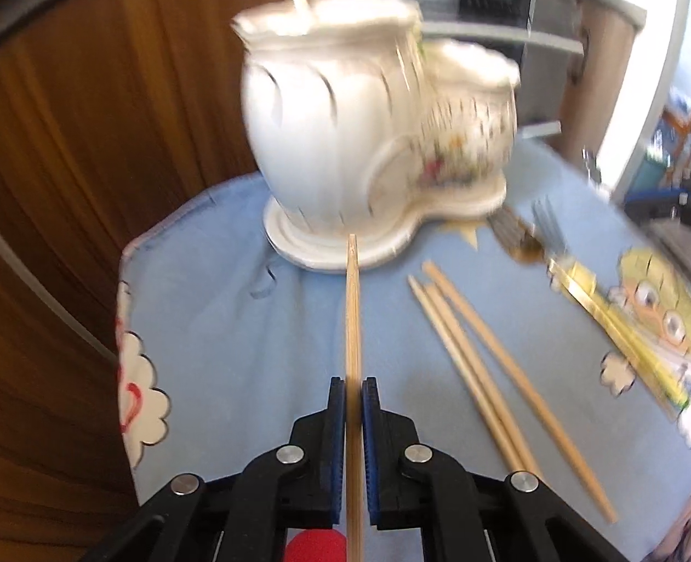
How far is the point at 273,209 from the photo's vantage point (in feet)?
0.734

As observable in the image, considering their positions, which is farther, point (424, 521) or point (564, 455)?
point (564, 455)

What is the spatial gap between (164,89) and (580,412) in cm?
45.0

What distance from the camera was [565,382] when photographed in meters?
0.160

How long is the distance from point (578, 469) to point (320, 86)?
22.1 cm

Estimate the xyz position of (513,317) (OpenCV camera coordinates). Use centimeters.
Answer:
(10.4, 2.1, 18.9)

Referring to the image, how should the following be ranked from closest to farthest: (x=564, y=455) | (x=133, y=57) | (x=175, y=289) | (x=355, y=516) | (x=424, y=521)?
(x=424, y=521) < (x=355, y=516) < (x=564, y=455) < (x=175, y=289) < (x=133, y=57)

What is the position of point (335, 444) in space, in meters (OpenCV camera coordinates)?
(-0.003, 0.043, 0.082)

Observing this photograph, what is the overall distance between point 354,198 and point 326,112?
4.8 cm

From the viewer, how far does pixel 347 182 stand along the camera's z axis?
15.1 centimetres

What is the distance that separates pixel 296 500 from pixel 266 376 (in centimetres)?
10.9

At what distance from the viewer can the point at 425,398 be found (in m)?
0.161

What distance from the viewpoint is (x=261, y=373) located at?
0.556ft

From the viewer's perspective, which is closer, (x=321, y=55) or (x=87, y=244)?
(x=321, y=55)

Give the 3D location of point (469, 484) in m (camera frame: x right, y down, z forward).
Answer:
(0.028, 0.045, 0.062)

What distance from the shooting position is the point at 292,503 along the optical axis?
0.209 feet

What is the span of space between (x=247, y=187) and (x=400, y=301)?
0.157 metres

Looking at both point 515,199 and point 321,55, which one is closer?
point 321,55

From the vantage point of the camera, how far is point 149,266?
8.41 inches

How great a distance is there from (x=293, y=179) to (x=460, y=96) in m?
0.102

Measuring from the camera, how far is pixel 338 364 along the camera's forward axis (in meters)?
0.173

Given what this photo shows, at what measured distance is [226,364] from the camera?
173 millimetres

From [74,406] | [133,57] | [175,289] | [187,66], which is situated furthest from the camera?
[74,406]
